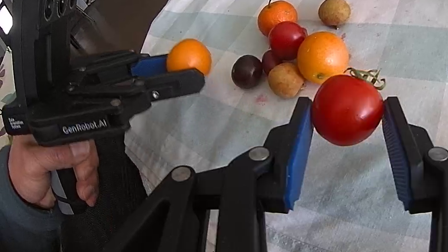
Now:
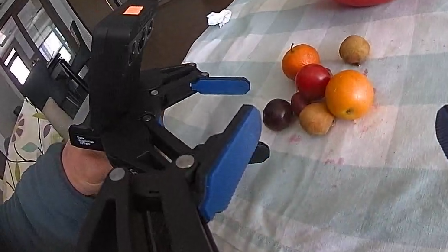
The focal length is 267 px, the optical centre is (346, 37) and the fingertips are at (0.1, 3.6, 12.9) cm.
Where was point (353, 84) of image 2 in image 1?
[327, 47]
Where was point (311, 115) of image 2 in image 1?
[280, 75]
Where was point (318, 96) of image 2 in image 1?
[290, 56]
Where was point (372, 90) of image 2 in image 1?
[347, 56]
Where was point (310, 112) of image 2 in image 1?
[280, 72]
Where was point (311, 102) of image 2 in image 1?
[282, 61]
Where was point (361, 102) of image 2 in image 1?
[334, 67]
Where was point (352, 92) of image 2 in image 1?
[325, 55]
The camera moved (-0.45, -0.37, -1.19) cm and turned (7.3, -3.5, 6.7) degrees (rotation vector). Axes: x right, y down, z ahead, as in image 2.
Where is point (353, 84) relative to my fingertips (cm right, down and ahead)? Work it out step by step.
Match in image 1: (327, 47)
Lens distortion: small
Corrected for the turn = (327, 47) rotated by (-7.3, 3.5, -6.7) degrees = (346, 83)
Disparity in x = 346 - 353 = -7 px, too small to triangulate
Estimated depth ≈ 19.0 cm
Right of the camera = (x - centre x) · depth / focal length = (353 - 346) · 19.0 / 267 = 0.5 cm
Down from the camera = (y - centre y) · depth / focal length = (84 - 37) · 19.0 / 267 = 3.3 cm
From the fingertips = (right, down, depth) - fingertips = (0.5, 3.3, 19.0) - (0.1, 3.6, 12.9) = (0.4, -0.3, 6.1) cm
Between the fingers? no
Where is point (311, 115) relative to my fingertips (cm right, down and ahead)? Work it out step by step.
Match in image 1: (280, 75)
Lens distortion: small
Corrected for the turn = (280, 75) rotated by (-7.3, 3.5, -6.7) degrees = (302, 116)
Disparity in x = 302 - 311 = -9 px, too small to triangulate
Estimated depth ≈ 19.6 cm
Right of the camera ≈ -2.7 cm
Down from the camera ≈ 6.0 cm
From the fingertips = (right, down, depth) - fingertips = (-2.7, 6.0, 19.6) - (0.1, 3.6, 12.9) = (-2.8, 2.4, 6.7) cm
Between the fingers? no
